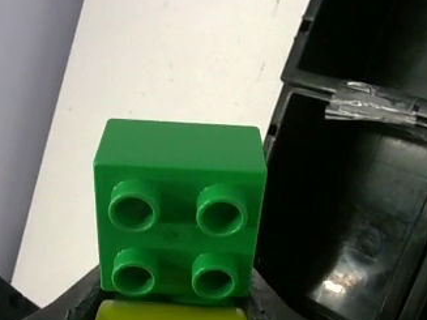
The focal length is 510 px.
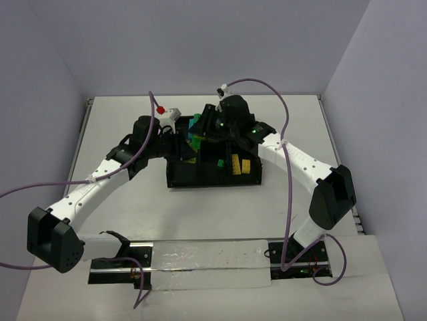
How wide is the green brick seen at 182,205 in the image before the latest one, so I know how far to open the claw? Somewhere near 32 mm.
